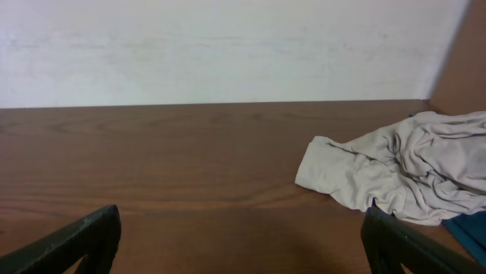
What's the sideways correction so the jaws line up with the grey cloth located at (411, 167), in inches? Right: 9.2 inches
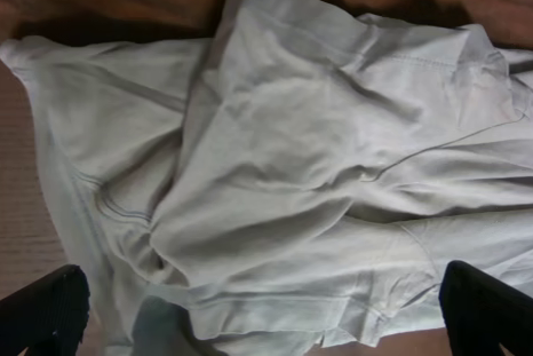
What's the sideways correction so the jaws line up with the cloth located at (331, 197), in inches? Right: 1.7 inches
